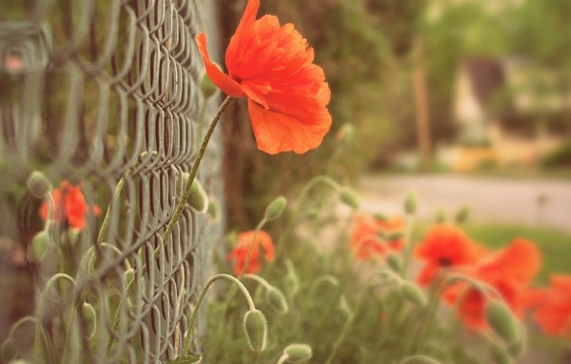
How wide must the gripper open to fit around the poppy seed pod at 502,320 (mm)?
16 millimetres
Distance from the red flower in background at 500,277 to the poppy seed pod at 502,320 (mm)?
225 millimetres
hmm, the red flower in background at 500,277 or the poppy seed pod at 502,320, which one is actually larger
the red flower in background
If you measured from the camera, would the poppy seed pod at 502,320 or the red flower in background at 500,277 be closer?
the poppy seed pod
